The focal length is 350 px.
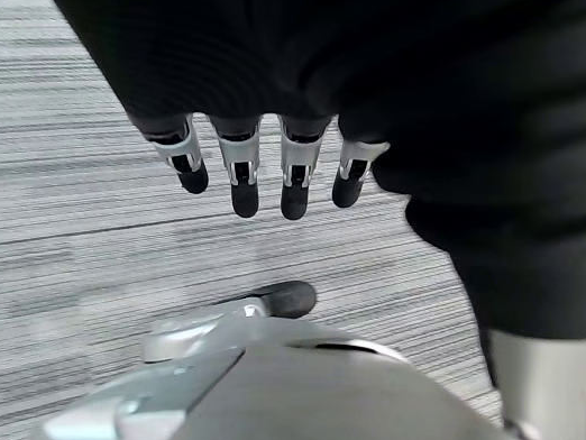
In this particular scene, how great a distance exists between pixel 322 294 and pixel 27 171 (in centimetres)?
54.5

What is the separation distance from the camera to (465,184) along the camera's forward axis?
7.4 cm

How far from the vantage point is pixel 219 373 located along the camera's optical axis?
0.528 ft

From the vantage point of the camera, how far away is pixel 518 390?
3.86 inches

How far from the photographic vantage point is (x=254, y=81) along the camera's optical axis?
8.6cm

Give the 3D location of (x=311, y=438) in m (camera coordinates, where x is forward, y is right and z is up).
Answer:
(0.099, 0.006, -0.066)

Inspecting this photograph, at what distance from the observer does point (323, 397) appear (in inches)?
4.70

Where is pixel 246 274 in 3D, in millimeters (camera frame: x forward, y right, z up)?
(628, -85, -100)

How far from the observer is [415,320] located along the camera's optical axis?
720 mm

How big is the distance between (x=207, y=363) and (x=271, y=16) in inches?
7.08

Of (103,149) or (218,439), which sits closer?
(218,439)

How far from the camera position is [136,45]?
7.7cm

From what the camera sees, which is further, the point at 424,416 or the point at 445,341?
the point at 445,341

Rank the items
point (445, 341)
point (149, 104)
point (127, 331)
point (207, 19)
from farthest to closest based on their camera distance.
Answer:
point (445, 341) > point (127, 331) > point (149, 104) > point (207, 19)

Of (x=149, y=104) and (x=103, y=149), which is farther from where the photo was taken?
(x=103, y=149)

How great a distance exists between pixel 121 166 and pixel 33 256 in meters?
0.202

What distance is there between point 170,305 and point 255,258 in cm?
17.0

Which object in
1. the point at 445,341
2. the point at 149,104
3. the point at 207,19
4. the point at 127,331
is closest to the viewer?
the point at 207,19

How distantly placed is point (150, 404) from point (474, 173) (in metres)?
0.133

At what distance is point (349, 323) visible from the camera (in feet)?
2.180

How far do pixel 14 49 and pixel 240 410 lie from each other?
774 millimetres

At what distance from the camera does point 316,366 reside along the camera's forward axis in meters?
0.146

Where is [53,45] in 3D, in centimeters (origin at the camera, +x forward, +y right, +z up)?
(64.6, -42.4, 30.6)
